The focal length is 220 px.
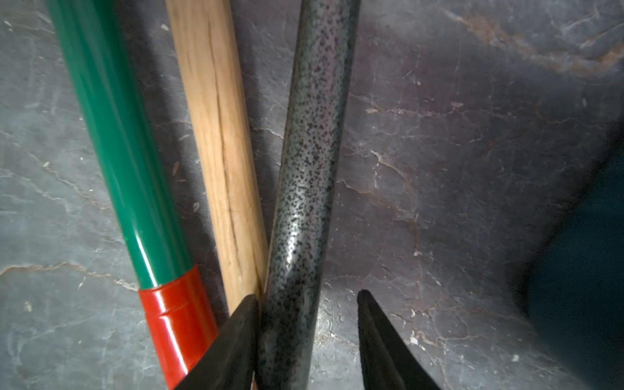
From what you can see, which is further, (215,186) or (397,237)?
(397,237)

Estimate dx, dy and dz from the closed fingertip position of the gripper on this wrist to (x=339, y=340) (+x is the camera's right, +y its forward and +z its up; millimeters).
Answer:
(18, 30, -29)

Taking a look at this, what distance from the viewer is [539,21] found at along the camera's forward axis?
0.119 metres

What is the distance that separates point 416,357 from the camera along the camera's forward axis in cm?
12.8

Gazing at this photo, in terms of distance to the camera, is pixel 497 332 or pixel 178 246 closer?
pixel 178 246

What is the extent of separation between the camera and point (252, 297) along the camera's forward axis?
8.8 cm

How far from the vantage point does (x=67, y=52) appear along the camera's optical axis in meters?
0.087

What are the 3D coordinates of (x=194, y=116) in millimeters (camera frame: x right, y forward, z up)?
(-48, 94, 29)

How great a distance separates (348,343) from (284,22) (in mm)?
167

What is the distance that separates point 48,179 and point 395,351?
174 mm

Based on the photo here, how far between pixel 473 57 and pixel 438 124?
0.126ft

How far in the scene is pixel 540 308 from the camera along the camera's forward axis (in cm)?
11.2

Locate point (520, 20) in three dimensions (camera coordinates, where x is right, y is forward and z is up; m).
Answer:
(0.117, 0.119, 0.086)

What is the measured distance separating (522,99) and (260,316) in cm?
17.1

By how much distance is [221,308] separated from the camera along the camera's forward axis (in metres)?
0.120

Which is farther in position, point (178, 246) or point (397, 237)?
point (397, 237)

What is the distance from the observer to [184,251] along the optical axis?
10.0cm

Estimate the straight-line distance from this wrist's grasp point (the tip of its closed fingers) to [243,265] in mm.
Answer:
35

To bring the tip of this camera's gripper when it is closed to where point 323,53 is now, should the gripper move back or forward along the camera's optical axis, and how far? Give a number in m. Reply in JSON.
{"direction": "back", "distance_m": 0.020}

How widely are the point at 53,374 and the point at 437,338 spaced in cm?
21.5

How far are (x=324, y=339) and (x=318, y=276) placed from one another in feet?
0.214

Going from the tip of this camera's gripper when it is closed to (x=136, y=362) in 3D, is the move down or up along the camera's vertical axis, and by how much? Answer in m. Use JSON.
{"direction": "down", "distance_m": 0.038}

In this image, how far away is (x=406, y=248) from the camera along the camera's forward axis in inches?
4.87

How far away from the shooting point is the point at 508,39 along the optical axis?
0.391ft

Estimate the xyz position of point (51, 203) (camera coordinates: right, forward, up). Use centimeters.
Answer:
(-13.3, 11.4, -0.7)
